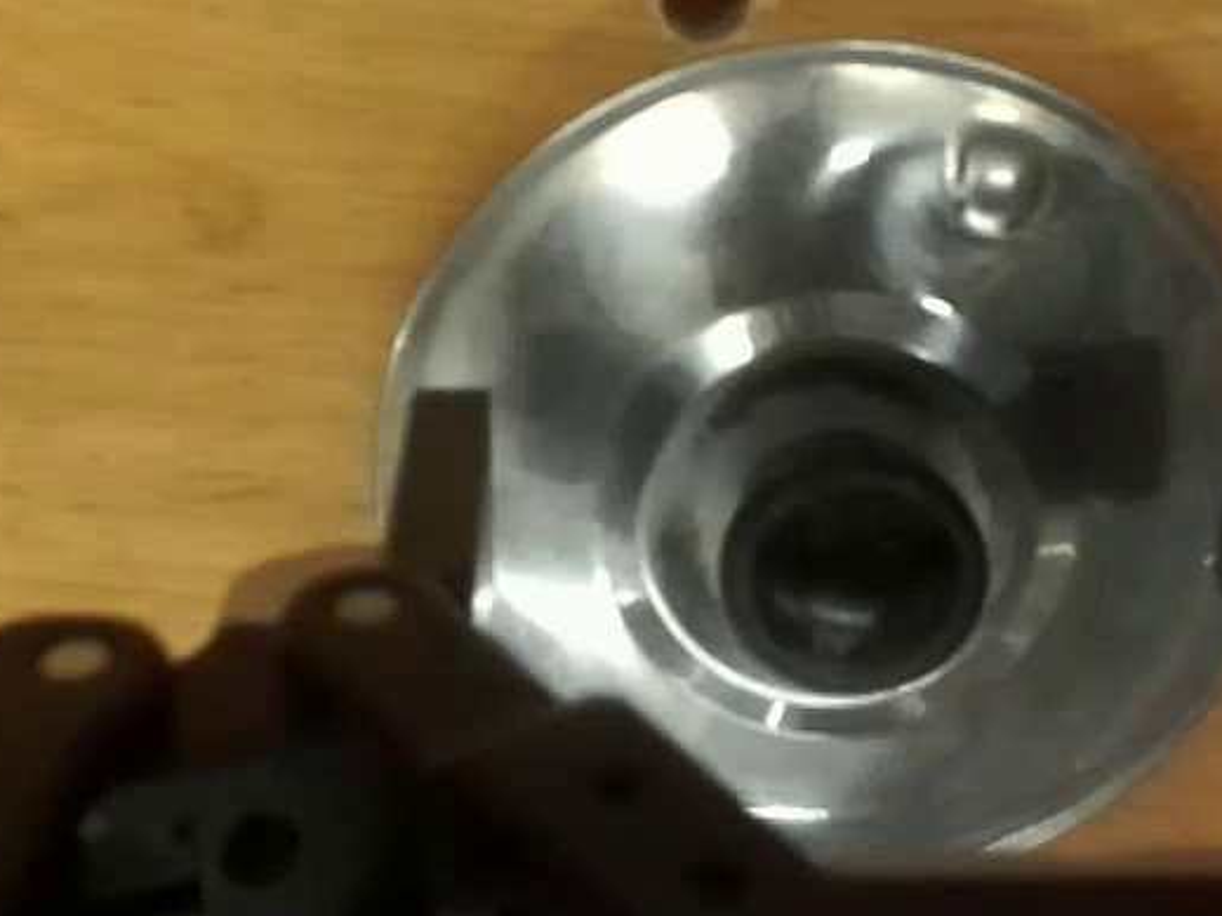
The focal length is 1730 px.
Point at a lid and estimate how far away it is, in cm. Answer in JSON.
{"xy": [665, 208], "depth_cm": 18.1}
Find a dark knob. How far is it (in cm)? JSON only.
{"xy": [858, 573], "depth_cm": 17.8}
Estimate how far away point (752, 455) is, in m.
0.180
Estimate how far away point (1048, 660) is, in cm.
19.2
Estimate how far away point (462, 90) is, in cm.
18.4
